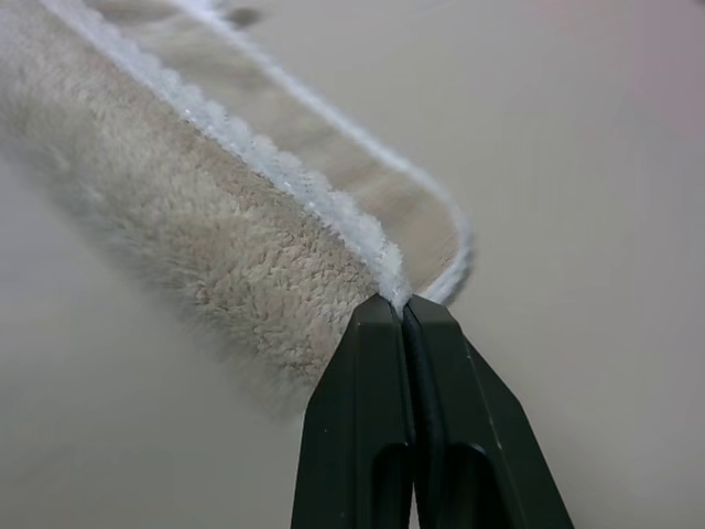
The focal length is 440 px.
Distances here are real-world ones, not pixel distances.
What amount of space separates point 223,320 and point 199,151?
0.140 feet

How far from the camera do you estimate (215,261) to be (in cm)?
10.4

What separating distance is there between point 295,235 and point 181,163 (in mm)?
35

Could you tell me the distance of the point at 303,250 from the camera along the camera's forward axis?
0.100 m

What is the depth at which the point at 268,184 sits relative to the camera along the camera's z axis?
4.15 inches

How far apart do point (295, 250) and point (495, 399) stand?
0.054 metres

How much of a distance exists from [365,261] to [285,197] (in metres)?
0.027

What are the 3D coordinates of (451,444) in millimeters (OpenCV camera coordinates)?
(14, 24, 58)

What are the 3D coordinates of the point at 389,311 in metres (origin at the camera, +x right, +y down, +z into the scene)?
(0.008, 0.009, 0.084)

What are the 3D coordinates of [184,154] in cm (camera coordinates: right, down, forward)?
(-4.1, -2.8, 10.9)

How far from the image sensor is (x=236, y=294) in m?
0.103

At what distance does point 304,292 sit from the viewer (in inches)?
3.90

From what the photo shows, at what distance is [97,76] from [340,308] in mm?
92

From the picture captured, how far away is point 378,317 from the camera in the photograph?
0.263 ft

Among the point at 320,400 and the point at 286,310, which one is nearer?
the point at 320,400

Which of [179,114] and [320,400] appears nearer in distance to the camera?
[320,400]

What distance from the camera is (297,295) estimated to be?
9.9cm

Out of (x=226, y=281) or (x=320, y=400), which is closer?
(x=320, y=400)

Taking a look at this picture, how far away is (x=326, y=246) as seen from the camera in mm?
99

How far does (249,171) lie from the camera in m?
0.107

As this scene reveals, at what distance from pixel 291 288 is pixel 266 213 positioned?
0.062 ft
